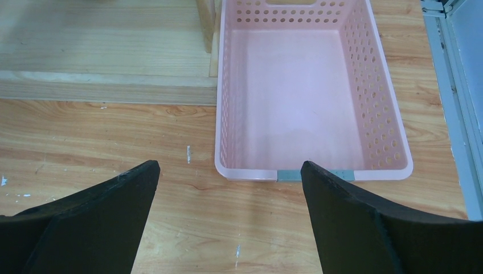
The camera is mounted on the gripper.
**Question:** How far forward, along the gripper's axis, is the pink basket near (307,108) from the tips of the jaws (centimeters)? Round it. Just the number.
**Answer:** 19

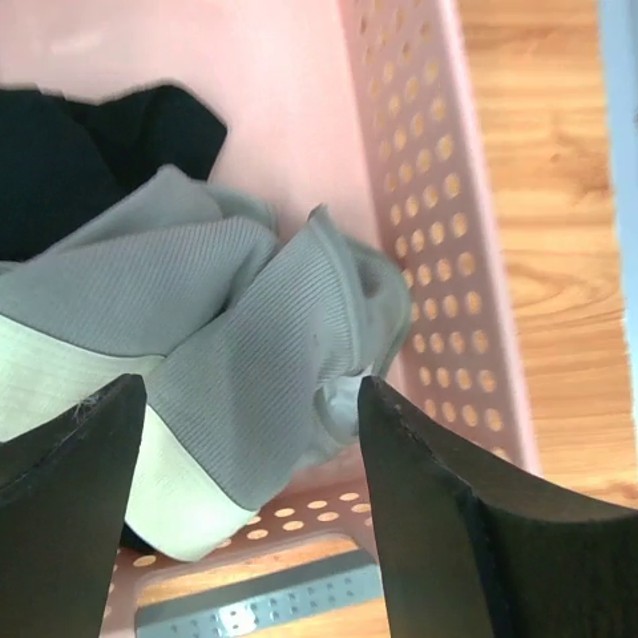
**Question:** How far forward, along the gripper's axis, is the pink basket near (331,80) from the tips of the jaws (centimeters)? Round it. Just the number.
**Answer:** 19

